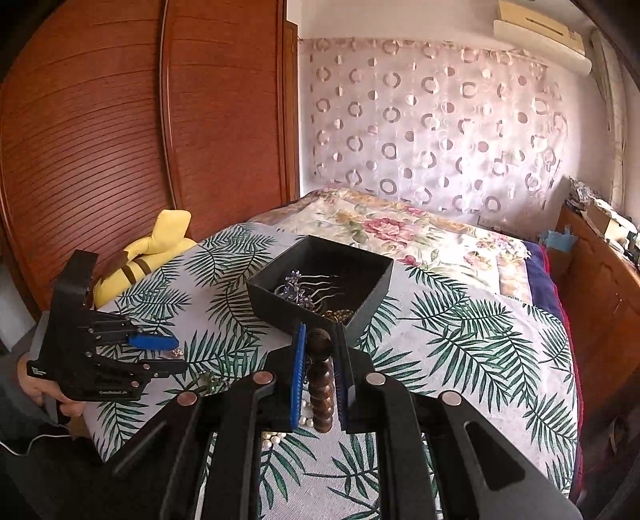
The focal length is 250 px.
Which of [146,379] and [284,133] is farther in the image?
[284,133]

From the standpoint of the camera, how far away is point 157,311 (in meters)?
0.30

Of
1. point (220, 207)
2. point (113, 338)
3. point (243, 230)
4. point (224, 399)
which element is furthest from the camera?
point (220, 207)

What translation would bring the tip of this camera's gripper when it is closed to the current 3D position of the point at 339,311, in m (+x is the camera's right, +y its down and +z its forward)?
(0.024, 0.014, 0.166)

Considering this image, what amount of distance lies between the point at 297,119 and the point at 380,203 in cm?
135.1

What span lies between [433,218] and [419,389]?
4.097 ft

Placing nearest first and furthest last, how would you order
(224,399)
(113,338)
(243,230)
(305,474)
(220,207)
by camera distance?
(224,399) → (305,474) → (113,338) → (243,230) → (220,207)

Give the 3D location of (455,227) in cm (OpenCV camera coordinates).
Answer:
(74.6, -23.3, 119.1)

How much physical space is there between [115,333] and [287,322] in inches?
7.85

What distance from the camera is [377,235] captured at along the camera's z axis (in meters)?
1.09

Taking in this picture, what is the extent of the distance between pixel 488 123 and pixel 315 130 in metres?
1.55

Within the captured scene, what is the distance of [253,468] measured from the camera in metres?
0.04

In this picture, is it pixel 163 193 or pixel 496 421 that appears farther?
pixel 163 193

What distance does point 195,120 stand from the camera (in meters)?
0.77

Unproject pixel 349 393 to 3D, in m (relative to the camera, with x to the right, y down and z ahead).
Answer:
(0.010, 0.040, 0.072)

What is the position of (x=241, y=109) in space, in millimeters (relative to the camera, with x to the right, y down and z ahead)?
(-367, -763, 954)

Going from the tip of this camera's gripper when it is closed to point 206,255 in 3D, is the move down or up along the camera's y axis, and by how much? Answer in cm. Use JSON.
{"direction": "up", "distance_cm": 6.4}

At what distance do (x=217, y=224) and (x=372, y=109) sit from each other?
1.60m

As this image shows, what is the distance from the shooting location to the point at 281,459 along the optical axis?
0.518 feet

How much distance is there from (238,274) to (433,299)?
0.29 metres

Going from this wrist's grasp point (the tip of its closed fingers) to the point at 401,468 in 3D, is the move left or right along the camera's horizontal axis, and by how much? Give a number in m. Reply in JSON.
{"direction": "right", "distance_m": 0.018}

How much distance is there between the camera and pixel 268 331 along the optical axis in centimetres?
27.9

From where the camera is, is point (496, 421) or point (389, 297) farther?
point (389, 297)

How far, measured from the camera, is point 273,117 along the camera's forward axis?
115.0 cm

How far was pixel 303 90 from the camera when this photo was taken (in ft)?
6.20

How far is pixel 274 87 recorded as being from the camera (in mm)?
1055

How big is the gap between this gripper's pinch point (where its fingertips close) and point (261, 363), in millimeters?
143
